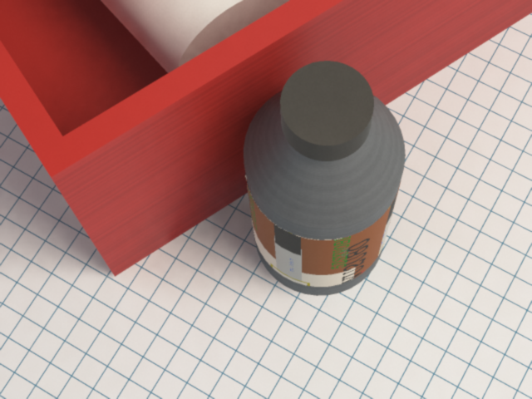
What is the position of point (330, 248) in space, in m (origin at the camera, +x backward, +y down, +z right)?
(-0.368, 0.018, 0.024)

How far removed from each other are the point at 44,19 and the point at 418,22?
18.7 centimetres

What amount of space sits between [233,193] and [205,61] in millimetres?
111

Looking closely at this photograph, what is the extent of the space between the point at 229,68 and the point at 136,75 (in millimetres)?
141

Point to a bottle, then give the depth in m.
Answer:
(322,179), 0.332 m

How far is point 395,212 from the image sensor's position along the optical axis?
0.44 metres

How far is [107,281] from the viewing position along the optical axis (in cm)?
43.8

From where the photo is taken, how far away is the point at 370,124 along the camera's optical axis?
12.59 inches

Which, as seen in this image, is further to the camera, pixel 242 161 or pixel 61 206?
pixel 61 206

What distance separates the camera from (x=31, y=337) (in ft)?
1.41

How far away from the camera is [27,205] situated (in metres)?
0.45

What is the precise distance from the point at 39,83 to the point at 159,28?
0.295 ft

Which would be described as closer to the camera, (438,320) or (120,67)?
(438,320)

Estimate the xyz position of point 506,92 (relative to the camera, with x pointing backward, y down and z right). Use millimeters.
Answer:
(-463, -50, 112)

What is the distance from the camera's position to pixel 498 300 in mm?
429

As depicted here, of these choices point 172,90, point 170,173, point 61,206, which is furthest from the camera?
point 61,206

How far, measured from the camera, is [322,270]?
39.5 centimetres

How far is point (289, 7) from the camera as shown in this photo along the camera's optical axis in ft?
1.13
